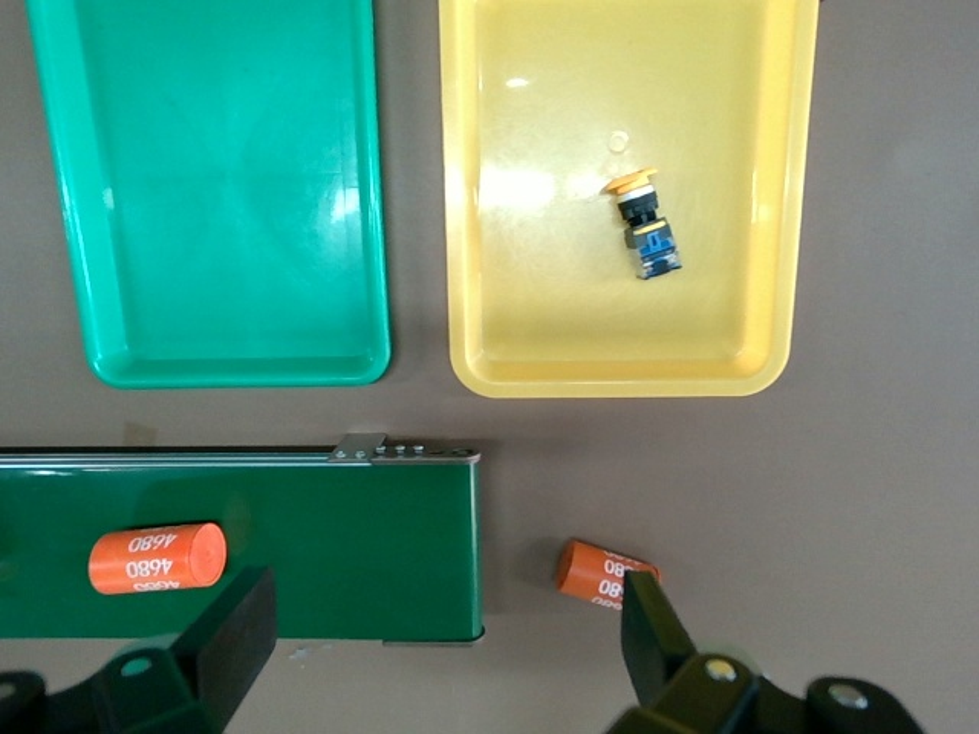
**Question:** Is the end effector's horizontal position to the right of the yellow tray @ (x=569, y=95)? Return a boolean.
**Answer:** false

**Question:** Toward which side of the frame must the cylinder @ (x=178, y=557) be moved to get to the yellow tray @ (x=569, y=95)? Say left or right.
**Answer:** right

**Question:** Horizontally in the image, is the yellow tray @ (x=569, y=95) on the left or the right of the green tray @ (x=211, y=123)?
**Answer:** right

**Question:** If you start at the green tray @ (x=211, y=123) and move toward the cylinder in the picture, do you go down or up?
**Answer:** down

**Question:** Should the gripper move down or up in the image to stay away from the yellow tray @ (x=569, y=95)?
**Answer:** down

